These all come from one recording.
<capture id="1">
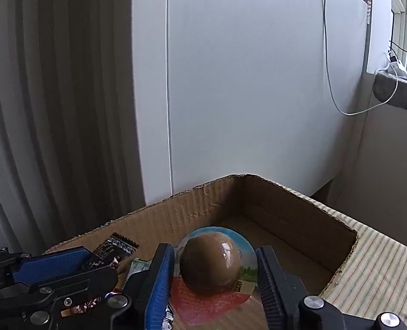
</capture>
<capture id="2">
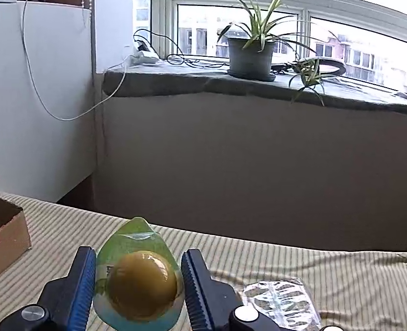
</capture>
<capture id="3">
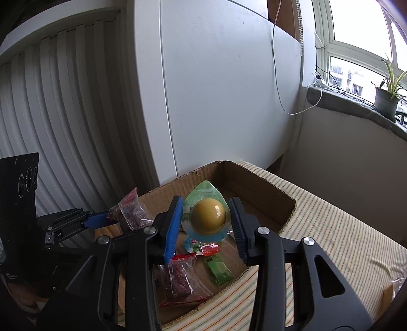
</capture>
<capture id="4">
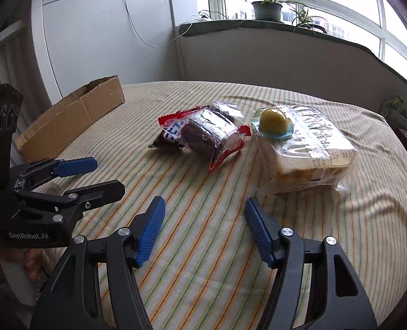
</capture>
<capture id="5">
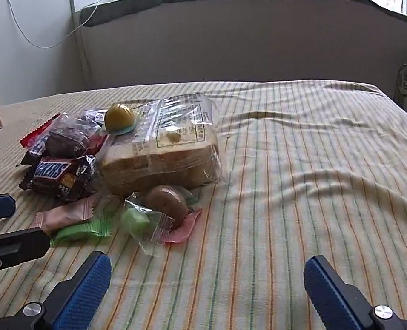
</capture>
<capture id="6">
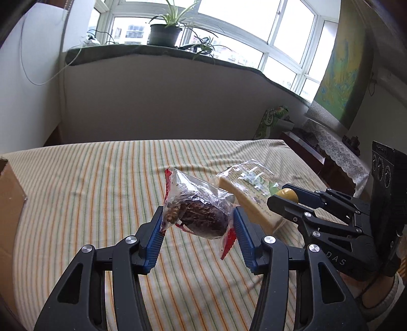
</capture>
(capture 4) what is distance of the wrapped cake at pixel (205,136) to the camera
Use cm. 14.1 centimetres
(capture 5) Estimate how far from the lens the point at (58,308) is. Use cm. 6.5 centimetres
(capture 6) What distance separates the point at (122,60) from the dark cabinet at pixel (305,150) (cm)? 94.0 centimetres
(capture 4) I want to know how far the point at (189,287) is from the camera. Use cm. 7.9 centimetres
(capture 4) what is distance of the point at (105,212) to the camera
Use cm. 12.0 centimetres
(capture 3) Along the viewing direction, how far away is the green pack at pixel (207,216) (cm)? 9.4 centimetres
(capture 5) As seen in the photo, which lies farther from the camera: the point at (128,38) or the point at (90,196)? the point at (128,38)
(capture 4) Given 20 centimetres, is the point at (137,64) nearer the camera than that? no
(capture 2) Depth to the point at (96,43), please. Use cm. 79.4 centimetres
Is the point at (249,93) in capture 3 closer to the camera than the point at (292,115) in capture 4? no
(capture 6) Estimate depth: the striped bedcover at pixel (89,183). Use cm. 17.0 centimetres
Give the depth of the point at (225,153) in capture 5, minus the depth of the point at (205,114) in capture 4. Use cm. 6.6 centimetres
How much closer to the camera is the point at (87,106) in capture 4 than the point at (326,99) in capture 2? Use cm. 50.4 centimetres
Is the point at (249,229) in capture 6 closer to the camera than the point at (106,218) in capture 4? yes
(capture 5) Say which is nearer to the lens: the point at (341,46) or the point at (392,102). the point at (392,102)
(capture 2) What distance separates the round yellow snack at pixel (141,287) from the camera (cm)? 8.8 centimetres
